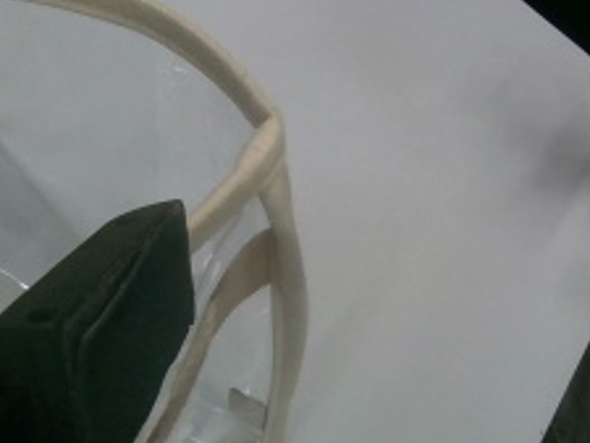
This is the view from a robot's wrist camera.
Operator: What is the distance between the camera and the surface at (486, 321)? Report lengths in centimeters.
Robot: 37.4 cm
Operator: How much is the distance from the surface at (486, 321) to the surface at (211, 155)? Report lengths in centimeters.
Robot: 21.3 cm
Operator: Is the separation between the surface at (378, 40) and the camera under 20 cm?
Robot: No
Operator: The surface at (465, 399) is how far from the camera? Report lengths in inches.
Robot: 13.4 in
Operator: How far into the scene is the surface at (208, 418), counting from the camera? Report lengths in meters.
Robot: 0.296 m
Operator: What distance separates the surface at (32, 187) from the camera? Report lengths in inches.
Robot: 13.0 in
